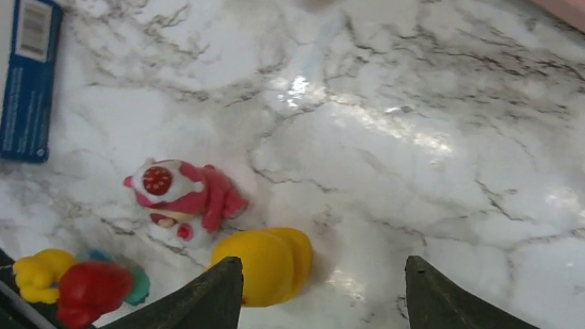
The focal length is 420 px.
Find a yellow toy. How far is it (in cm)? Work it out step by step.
Pixel: (267, 263)
Endpoints: (258, 229), (267, 306)
Apparent span = sqrt((267 - 258)^2 + (306 - 229)^2) = 78 px
True span: about 3.6 cm
Depth = focal length * true span / apparent span = 420 * 3.6 / 78 = 19.4 cm
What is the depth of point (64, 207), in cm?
29.1
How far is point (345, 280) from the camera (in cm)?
22.6
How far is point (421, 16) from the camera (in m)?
0.21
